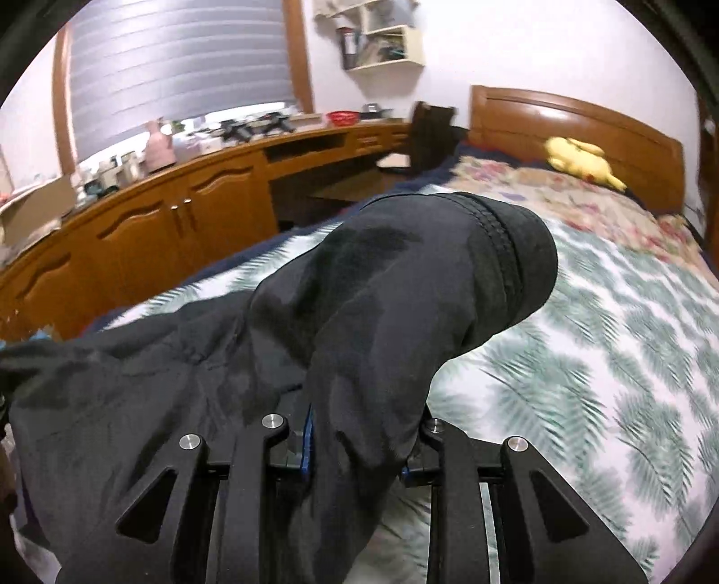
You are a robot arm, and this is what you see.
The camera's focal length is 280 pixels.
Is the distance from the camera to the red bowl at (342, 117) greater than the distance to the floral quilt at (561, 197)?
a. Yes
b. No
a. Yes
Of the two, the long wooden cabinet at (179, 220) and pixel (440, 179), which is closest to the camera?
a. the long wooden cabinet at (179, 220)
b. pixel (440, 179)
a. the long wooden cabinet at (179, 220)
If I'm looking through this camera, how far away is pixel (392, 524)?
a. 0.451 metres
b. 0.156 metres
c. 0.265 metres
b. 0.156 metres
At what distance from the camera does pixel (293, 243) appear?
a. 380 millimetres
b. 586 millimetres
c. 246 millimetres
b. 586 millimetres
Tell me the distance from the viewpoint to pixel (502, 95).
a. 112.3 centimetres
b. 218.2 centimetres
a. 112.3 centimetres
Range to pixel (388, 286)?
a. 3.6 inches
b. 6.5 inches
a. 3.6 inches
